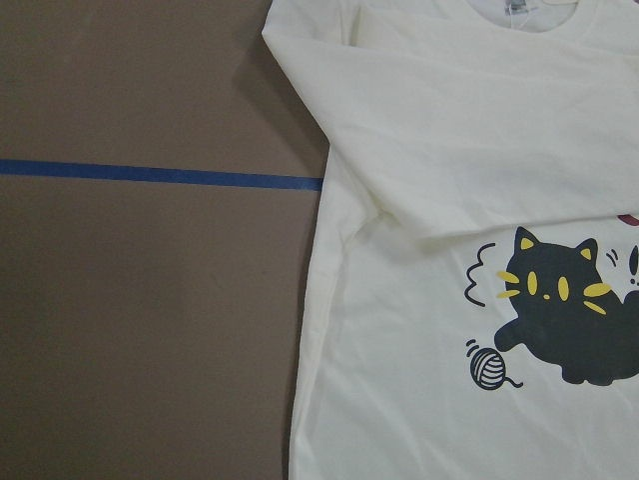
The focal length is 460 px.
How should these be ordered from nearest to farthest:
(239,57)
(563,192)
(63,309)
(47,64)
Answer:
(63,309) → (47,64) → (239,57) → (563,192)

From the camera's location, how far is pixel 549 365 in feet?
1.199

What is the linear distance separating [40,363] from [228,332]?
112mm

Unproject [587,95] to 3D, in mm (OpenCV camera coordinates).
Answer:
(254, -140, 439)

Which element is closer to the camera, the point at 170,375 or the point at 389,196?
the point at 170,375

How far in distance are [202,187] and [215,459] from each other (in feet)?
0.587

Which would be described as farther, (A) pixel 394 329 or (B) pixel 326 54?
(B) pixel 326 54

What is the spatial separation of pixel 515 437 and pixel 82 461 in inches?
11.63

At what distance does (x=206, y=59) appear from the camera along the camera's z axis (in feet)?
1.138

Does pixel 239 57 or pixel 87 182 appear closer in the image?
pixel 87 182

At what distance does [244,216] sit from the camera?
329 millimetres

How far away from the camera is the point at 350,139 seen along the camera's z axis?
35.6 centimetres

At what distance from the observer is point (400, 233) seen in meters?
0.352

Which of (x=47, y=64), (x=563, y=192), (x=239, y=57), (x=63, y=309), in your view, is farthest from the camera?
(x=563, y=192)

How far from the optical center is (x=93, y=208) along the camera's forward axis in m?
0.304

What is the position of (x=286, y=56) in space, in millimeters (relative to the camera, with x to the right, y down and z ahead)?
(-25, -138, 344)

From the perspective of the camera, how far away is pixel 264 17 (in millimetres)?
369

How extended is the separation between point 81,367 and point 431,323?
9.36 inches

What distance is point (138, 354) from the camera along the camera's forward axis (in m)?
0.293

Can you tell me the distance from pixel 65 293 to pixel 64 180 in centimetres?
7.4

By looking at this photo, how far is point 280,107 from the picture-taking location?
355 mm

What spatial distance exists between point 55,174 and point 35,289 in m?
0.075

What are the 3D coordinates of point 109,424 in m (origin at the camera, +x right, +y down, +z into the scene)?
(-0.128, 0.110, 0.281)
